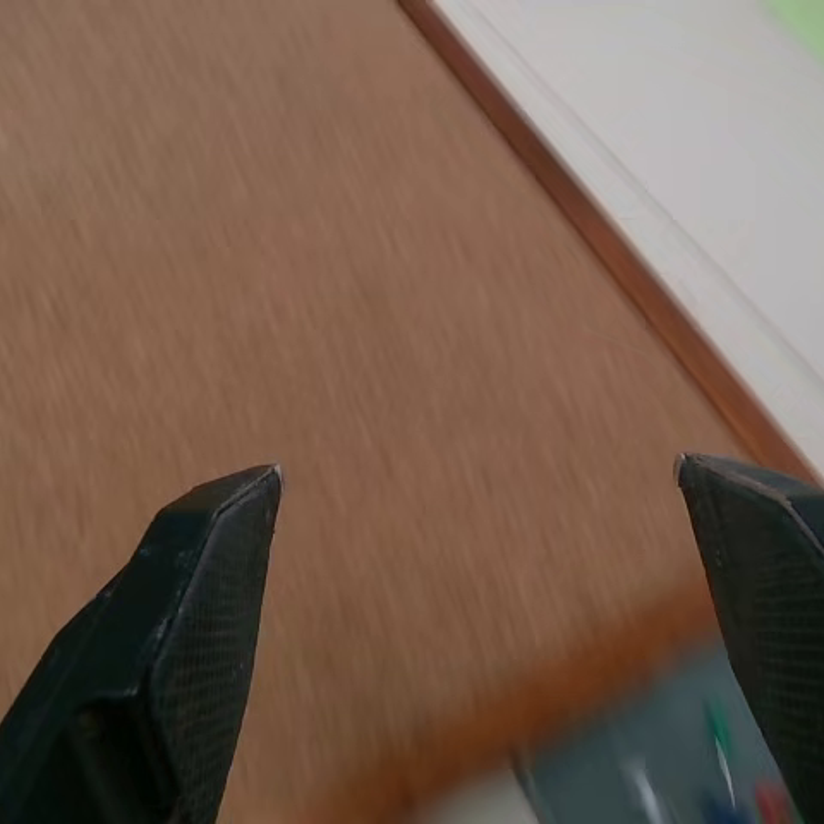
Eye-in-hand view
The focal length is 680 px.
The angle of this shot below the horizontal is 58 deg.
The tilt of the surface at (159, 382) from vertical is 90 deg.
